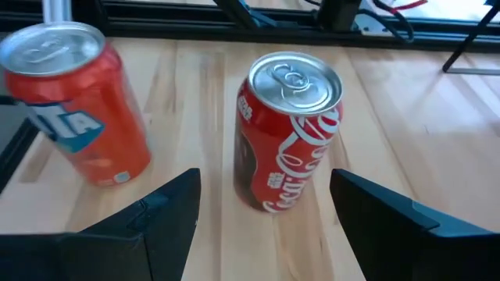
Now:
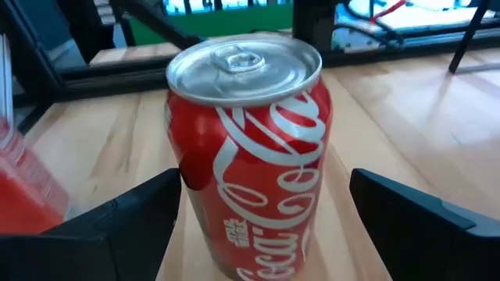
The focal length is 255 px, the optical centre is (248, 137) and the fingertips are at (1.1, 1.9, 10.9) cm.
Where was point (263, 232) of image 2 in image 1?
[291, 180]
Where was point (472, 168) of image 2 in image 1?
[430, 151]
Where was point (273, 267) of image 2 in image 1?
[286, 200]
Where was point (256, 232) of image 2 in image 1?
[287, 180]
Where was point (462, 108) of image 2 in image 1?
[439, 105]
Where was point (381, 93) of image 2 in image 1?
[381, 77]
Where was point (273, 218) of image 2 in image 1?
[300, 172]
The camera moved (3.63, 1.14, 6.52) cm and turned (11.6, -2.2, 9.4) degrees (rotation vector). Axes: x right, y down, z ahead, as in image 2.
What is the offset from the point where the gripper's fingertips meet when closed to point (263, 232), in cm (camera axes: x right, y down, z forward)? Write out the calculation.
In image 1: (291, 180)
Lens distortion: small
Corrected for the turn = (291, 180) rotated by (-11.6, 2.2, -9.4) degrees = (315, 227)
Disparity in x = 315 - 263 = 52 px
Pixels from centre = 315 - 248 = 67 px
Depth = (focal length * move right - pixels from centre * move ahead) / disparity = (255 * 3.63 - 67 * 6.52) / 52 = (925.65 - 436.84) / 52 = 488.81 / 52 = 9.4 cm
Right of the camera = (x - centre x) * depth / focal length = (263 - 248) * 9.4 / 255 = 0.6 cm
Down from the camera = (y - centre y) * depth / focal length = (232 - 137) * 9.4 / 255 = 3.5 cm
From the fingertips = (right, down, depth) - fingertips = (0.6, 3.5, 9.4) - (1.1, 1.9, 10.9) = (-0.5, 1.6, -1.5) cm
Between the fingers? maybe
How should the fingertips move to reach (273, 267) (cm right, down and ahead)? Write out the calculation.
In image 1: (286, 200)
Lens distortion: small
Corrected for the turn = (286, 200) rotated by (-11.6, 2.2, -9.4) degrees = (314, 250)
Disparity in x = 314 - 273 = 41 px
Pixels from centre = 314 - 248 = 66 px
Depth = (focal length * move right - pixels from centre * move ahead) / disparity = (255 * 3.63 - 66 * 6.52) / 41 = (925.65 - 430.32) / 41 = 495.33 / 41 = 12.1 cm
Right of the camera = (x - centre x) * depth / focal length = (273 - 248) * 12.1 / 255 = 1.2 cm
Down from the camera = (y - centre y) * depth / focal length = (267 - 137) * 12.1 / 255 = 6.2 cm
From the fingertips = (right, down, depth) - fingertips = (1.2, 6.2, 12.1) - (1.1, 1.9, 10.9) = (0.1, 4.3, 1.2) cm
Between the fingers? no
